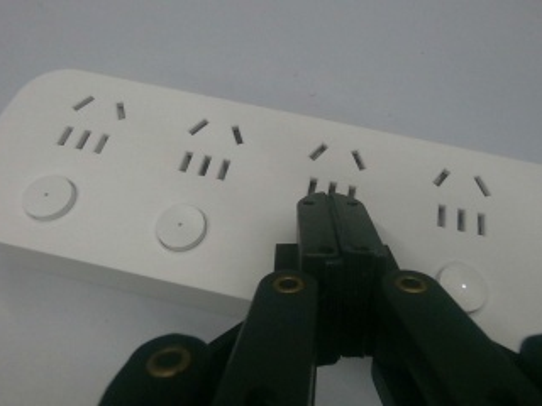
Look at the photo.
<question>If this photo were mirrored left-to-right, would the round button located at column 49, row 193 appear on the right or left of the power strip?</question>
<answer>Right.</answer>
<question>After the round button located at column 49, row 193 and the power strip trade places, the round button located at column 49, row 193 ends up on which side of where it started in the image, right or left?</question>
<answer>Right.</answer>
